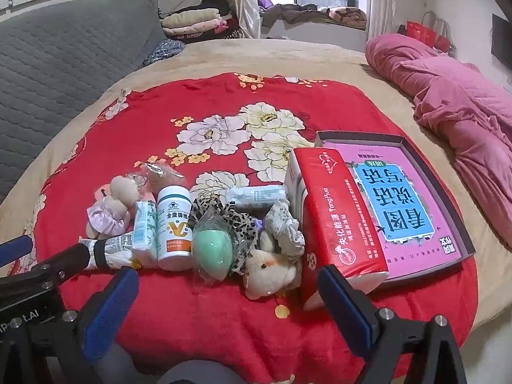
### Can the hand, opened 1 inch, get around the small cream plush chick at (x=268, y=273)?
No

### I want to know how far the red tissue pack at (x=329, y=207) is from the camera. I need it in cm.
About 20.9 centimetres.

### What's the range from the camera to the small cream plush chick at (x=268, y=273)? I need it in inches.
8.5 inches.

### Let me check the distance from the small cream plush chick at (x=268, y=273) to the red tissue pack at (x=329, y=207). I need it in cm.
They're about 9.1 centimetres apart.

